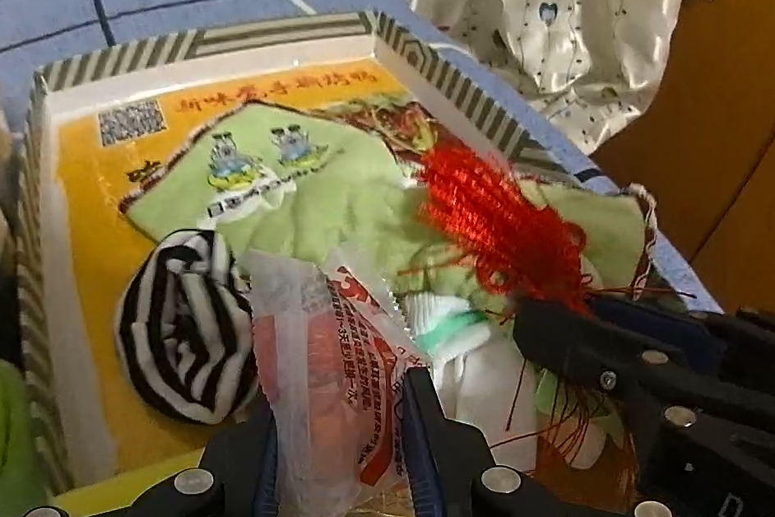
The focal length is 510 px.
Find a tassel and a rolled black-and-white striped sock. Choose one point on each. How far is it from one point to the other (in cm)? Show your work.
Tassel: at (497, 221), depth ≈ 15.3 cm
Rolled black-and-white striped sock: at (185, 328), depth ≈ 15.5 cm
Gap across the image ≈ 10.4 cm
Depth gap = 15.5 - 15.3 = 0.2 cm
Straight-line distance = sqrt(gap across the image^2 + depth gap^2) = sqrt(10.4^2 + 0.2^2) = 10.4 cm
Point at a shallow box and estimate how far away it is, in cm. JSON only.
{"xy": [210, 56], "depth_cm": 28.5}
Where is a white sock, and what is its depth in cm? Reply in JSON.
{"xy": [472, 377], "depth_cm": 15.0}
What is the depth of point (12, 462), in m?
0.105
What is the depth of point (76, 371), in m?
0.160
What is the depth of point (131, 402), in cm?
15.8
